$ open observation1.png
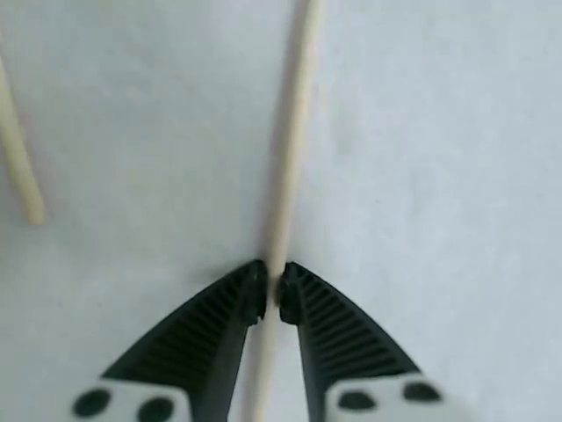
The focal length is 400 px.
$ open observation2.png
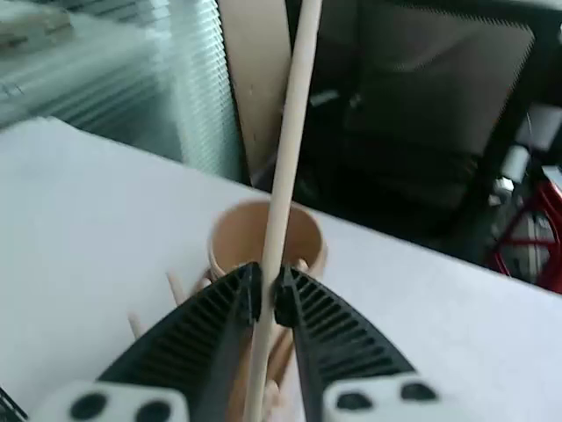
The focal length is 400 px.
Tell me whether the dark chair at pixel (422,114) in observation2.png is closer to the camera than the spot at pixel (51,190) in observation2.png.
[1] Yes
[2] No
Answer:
2
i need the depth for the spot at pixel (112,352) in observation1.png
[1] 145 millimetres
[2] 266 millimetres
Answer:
1
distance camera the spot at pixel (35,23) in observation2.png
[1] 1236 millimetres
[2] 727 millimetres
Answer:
2
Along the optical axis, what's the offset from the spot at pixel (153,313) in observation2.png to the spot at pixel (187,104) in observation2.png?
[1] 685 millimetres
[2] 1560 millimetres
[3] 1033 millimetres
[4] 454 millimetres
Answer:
1
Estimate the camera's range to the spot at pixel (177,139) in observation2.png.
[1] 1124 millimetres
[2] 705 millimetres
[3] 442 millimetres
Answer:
1
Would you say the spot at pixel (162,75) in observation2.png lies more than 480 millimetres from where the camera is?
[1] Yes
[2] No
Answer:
1
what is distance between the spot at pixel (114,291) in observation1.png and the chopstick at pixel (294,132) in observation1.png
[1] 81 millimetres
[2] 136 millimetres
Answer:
1
